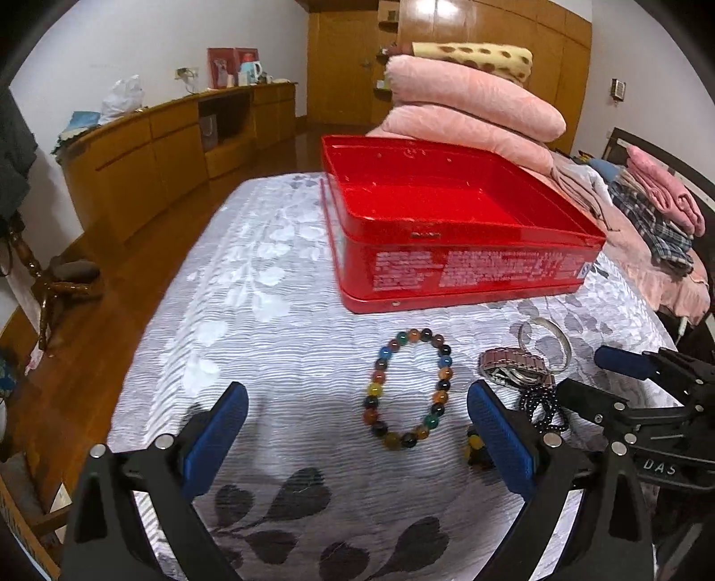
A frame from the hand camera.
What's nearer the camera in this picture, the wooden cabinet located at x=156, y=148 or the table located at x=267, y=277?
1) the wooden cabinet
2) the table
2
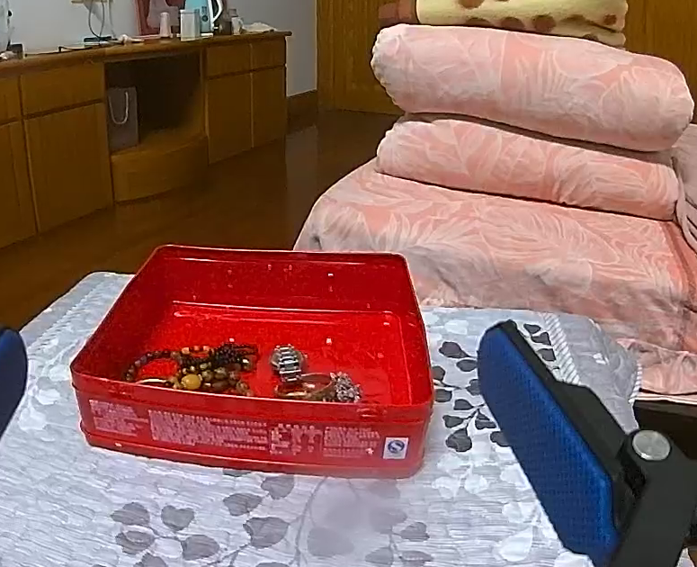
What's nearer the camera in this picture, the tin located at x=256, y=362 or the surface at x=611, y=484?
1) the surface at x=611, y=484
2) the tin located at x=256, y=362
1
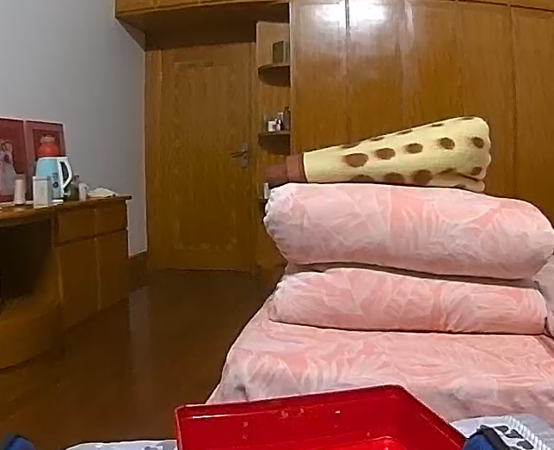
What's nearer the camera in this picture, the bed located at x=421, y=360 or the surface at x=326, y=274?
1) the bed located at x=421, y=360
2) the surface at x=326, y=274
1
